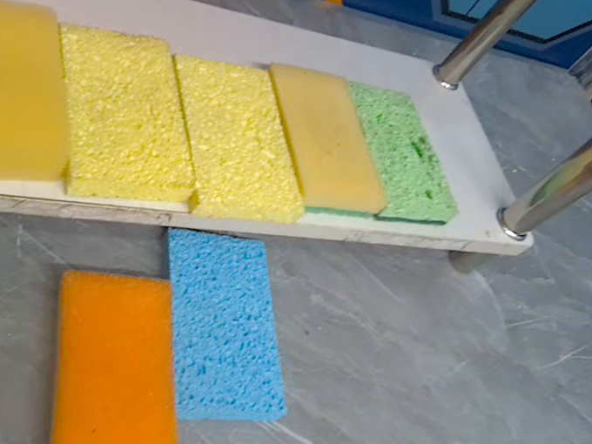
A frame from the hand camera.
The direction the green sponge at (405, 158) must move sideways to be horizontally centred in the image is left.
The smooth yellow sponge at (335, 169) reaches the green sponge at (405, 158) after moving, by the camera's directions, 2.4 inches right, 0.4 inches up and 1.6 inches forward.
